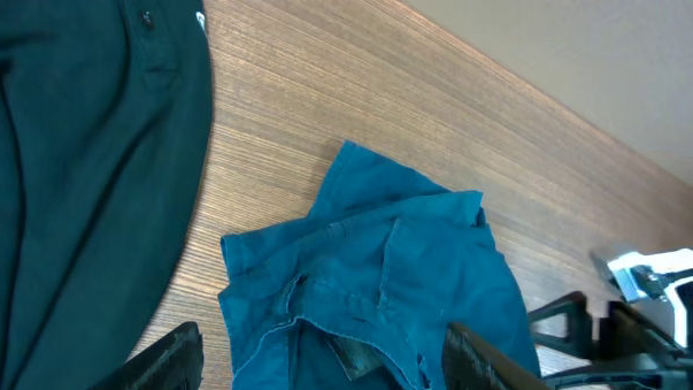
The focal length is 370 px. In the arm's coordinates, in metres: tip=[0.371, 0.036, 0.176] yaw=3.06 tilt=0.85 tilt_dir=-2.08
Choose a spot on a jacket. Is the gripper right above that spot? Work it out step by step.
Jacket: at (62, 173)
Where the gripper would land: (209, 327)
Gap right in the image ≈ -0.098 m
Gap up in the image ≈ 0.088 m
Image right, in the arm's axes = (cos(yaw), sin(yaw)) = (cos(3.06), sin(3.06)) = (-0.997, 0.082)
Image up, in the arm's axes = (-sin(yaw), cos(yaw)) = (-0.082, -0.997)
Move = gap right * image right + gap up * image up = -0.098 * (-0.997, 0.082) + 0.088 * (-0.082, -0.997) = (0.090, -0.096) m
Target = tip + move = (0.371, 0.036) + (0.090, -0.096) = (0.461, -0.060) m
Distance to move = sqrt(0.090^2 + (-0.096)^2) = 0.132 m
Lined up (within 0.02 m)? 0.132 >= 0.02, so no
